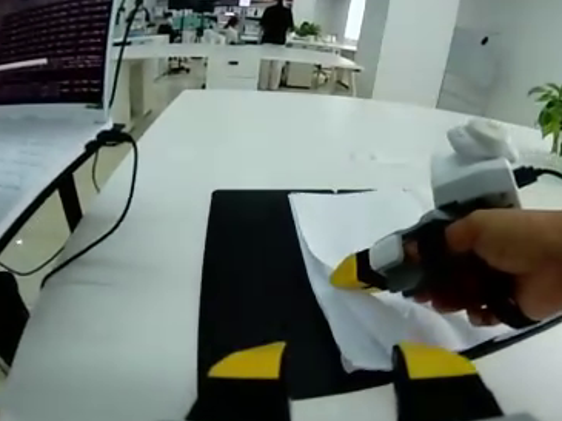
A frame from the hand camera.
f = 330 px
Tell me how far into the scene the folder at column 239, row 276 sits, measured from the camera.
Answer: 0.329 m
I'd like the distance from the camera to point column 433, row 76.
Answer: 2.711 m
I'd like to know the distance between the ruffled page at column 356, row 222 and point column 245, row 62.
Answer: 2.135 m
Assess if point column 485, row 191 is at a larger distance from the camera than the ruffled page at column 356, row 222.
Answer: No
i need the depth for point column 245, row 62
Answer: 2.209 m
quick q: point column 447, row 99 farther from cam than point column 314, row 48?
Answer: No
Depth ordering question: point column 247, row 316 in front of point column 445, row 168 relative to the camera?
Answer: No
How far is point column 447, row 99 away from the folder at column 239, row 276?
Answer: 3.893 m
